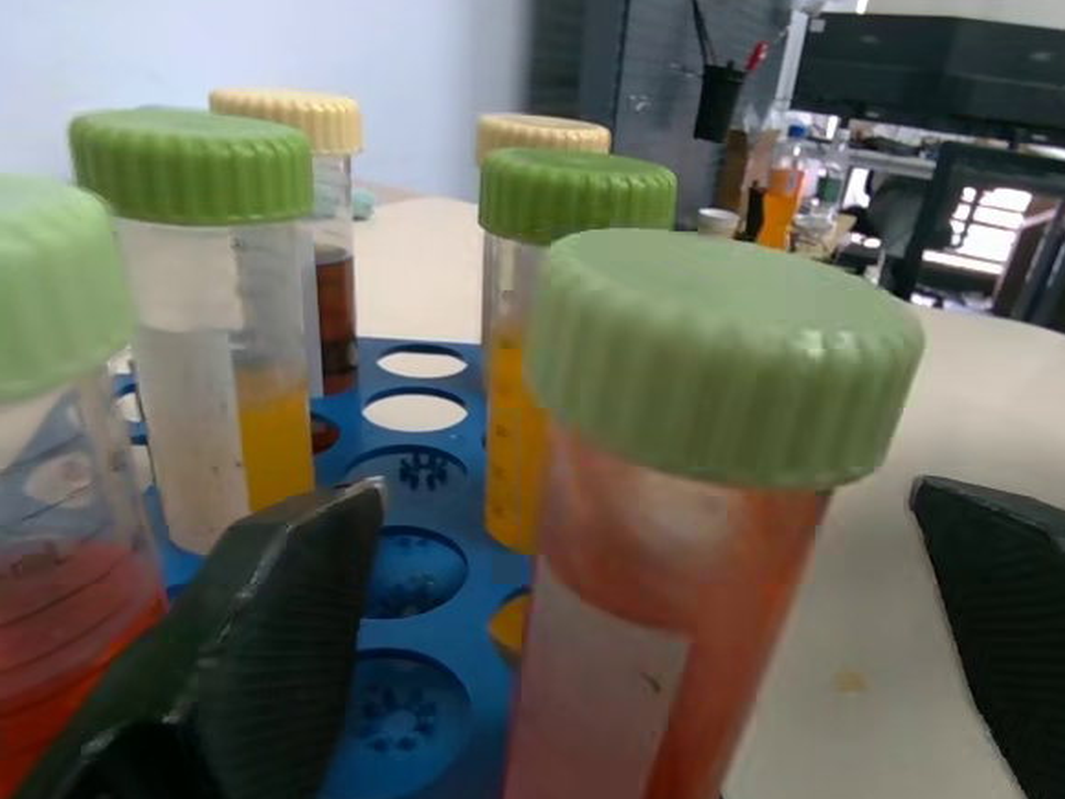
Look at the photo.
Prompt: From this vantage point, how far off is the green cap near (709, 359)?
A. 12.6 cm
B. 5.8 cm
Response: B

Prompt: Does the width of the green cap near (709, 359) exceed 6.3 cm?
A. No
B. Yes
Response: A

